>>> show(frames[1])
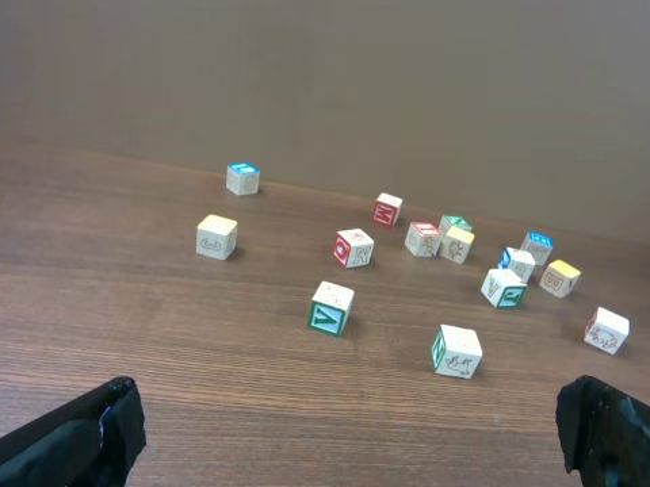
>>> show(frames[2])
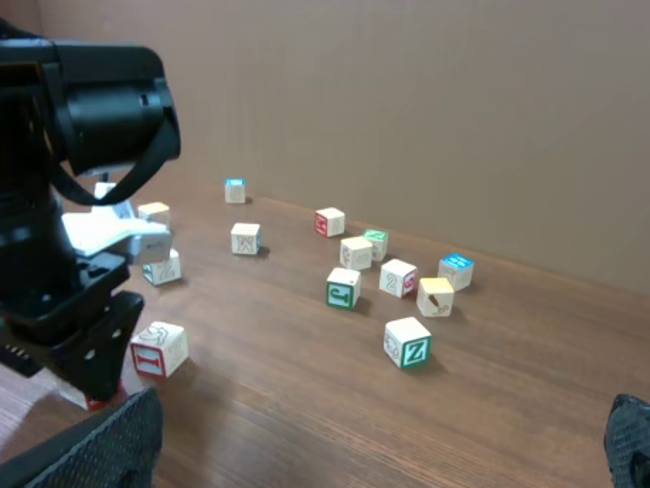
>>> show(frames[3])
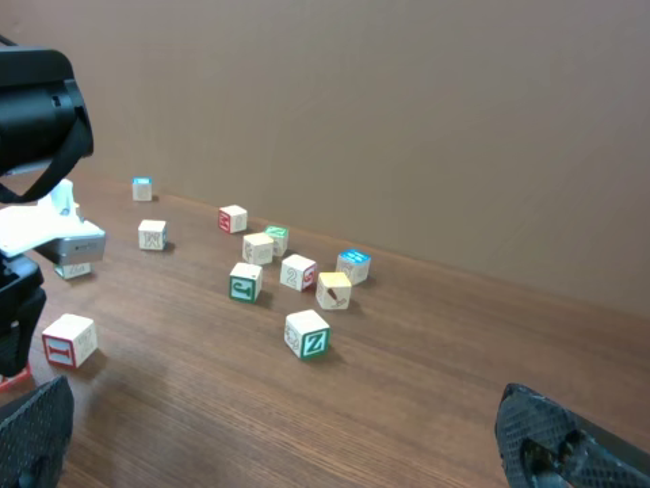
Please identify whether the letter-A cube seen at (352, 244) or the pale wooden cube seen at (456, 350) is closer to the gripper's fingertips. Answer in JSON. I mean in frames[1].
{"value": "pale wooden cube"}

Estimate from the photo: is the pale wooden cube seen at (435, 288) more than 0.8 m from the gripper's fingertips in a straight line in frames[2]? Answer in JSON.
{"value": false}

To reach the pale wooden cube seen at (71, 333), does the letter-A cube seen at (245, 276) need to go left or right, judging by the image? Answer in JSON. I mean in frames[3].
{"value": "left"}

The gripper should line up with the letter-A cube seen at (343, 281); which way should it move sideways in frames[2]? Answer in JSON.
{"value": "left"}

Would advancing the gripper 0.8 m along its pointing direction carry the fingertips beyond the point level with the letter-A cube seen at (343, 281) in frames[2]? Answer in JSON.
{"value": true}

